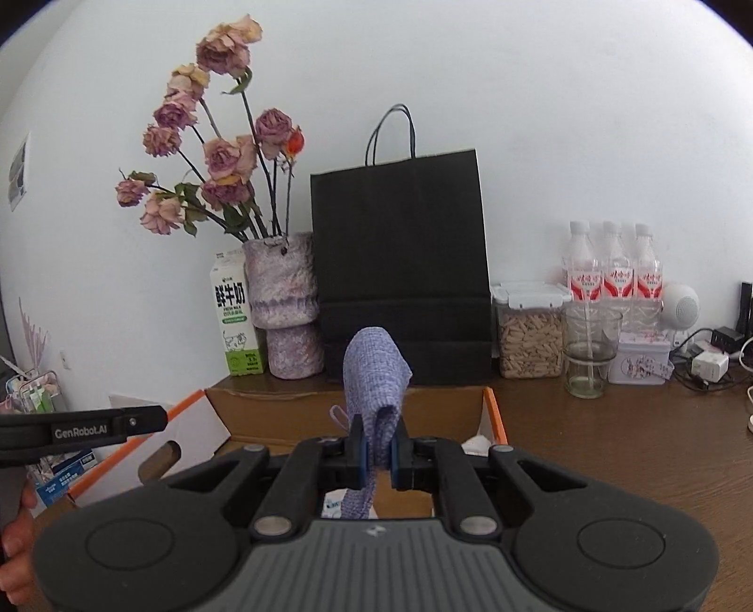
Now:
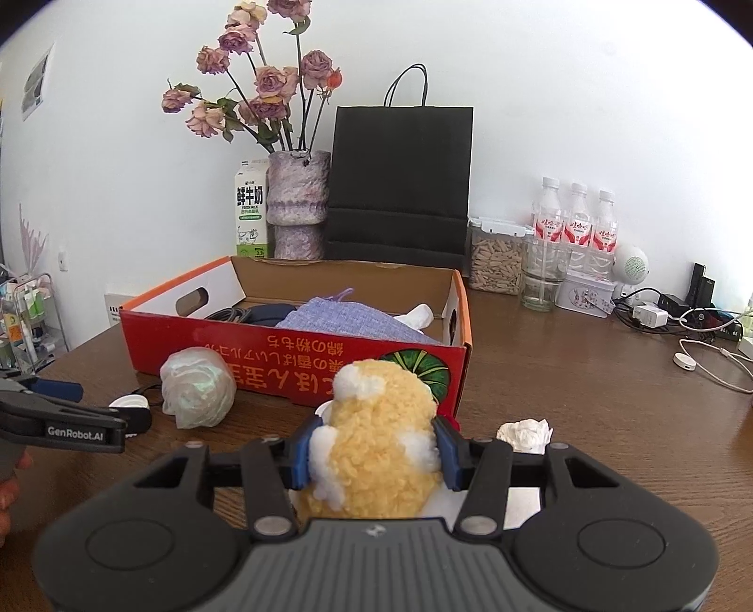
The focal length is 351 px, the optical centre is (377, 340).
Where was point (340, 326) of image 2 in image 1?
hidden
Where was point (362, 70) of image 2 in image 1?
[335, 123]
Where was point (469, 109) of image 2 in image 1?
[471, 153]
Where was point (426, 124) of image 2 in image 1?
[420, 180]
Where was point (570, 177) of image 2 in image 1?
[599, 215]
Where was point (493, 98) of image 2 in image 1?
[495, 132]
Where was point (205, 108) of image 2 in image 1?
[158, 200]
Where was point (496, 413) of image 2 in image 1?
hidden
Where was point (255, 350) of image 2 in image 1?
hidden
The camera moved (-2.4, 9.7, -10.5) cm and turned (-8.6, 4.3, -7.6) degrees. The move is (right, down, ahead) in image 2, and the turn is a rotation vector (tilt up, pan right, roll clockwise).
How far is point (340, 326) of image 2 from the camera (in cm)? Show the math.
In image 1: hidden, so can't triangulate
Estimated depth ≈ 31.2 cm
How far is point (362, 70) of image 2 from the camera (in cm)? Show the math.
In image 1: (335, 123)
Lens distortion: too large to triangulate
Estimated depth ≈ 57.6 cm
